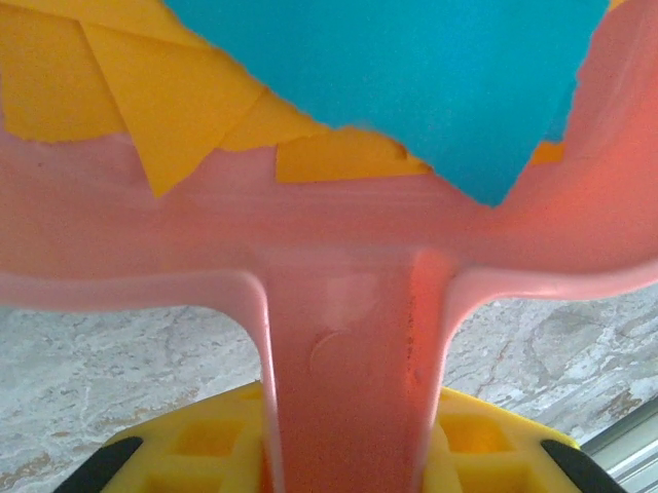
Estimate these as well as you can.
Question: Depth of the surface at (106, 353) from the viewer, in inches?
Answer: 4.4 inches

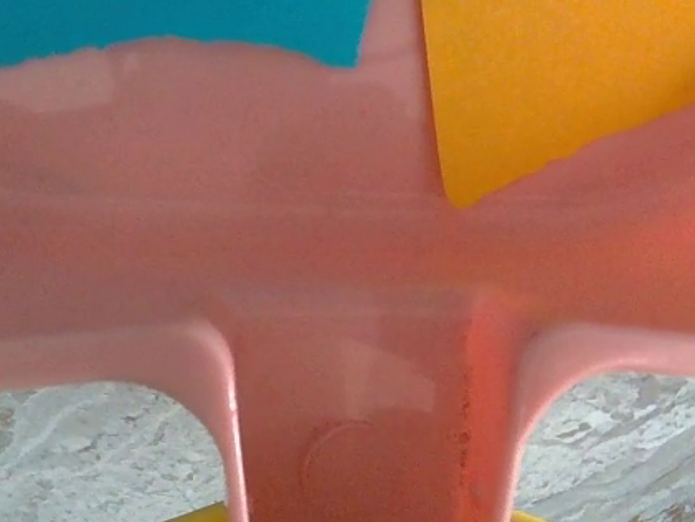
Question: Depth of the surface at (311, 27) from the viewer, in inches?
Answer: 3.2 inches

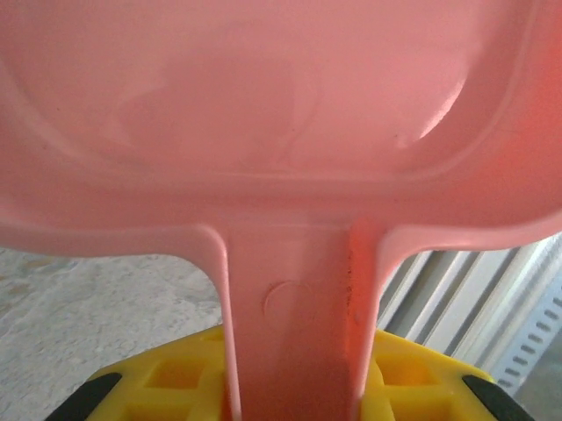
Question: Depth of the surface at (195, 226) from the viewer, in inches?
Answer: 2.1 inches

